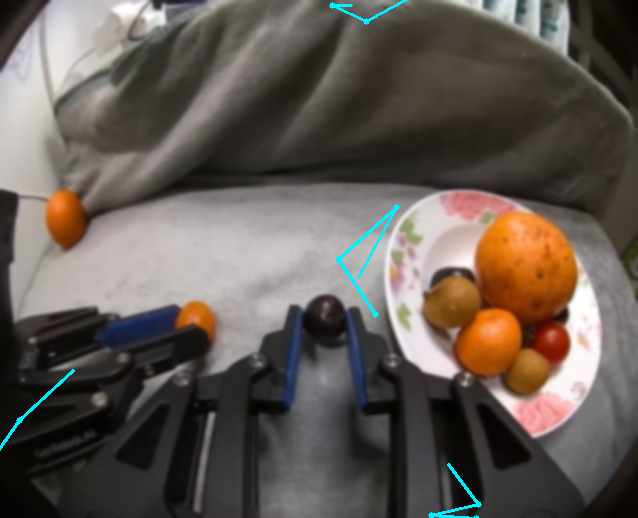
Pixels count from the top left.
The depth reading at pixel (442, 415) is 0.061 m.
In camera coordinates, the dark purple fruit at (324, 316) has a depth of 0.114 m.
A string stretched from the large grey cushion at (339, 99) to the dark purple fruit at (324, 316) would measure 0.143 m.
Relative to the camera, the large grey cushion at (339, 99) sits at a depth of 0.149 m.
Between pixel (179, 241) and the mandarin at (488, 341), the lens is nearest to the mandarin at (488, 341).
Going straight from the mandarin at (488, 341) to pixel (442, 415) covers 0.050 m.
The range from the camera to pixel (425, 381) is 0.064 m.
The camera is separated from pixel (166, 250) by 0.171 m.
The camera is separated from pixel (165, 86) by 0.136 m.
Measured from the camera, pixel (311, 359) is 0.117 m away.
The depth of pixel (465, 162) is 0.178 m.
